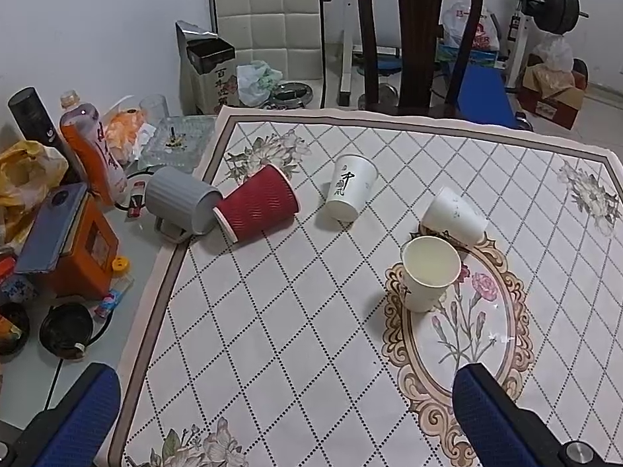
(1) If the bottle near (80,122) and the red ribbed cup near (264,200) are sorted by x with reverse=True, which ends up last, the bottle near (80,122) or the red ribbed cup near (264,200)? Format: JSON
Solution: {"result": "the bottle"}
(2) If a robot used the grey cup near (183,203)'s position as its estimate of where the bottle near (80,122) is, which way would that estimate be off in the image, right or left? Format: JSON
Solution: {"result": "right"}
